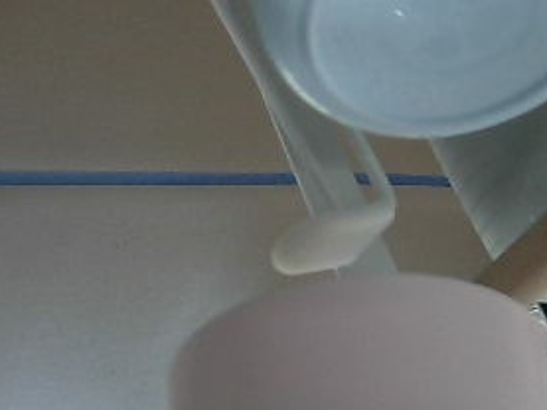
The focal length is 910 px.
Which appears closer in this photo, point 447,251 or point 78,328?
point 78,328

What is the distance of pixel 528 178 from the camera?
241mm

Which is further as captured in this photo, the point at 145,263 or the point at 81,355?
the point at 81,355

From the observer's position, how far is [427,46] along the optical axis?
0.449 feet

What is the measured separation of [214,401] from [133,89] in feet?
0.88

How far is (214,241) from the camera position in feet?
1.63

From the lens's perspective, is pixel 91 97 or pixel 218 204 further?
pixel 218 204

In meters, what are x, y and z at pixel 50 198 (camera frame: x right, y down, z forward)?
(-0.101, -0.003, 0.419)

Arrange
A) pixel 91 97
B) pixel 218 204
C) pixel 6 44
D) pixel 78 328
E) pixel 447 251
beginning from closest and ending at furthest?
pixel 6 44, pixel 91 97, pixel 218 204, pixel 78 328, pixel 447 251

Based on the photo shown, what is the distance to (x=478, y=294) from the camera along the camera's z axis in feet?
0.40

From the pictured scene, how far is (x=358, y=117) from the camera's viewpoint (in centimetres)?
14.6

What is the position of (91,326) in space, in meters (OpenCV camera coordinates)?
(-0.106, 0.071, 0.536)

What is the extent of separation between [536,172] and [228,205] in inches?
9.84

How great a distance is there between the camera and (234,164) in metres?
0.44

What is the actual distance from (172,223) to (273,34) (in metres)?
0.34

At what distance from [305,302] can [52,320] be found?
0.42m

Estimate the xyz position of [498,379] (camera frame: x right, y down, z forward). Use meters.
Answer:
(0.029, 0.023, 0.117)

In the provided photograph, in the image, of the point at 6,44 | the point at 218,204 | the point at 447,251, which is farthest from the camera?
the point at 447,251

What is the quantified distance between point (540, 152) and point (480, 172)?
23mm

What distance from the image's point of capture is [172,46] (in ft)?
1.18

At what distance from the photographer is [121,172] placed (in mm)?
420

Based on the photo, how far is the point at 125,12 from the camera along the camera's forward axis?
0.34 metres

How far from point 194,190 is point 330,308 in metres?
0.34
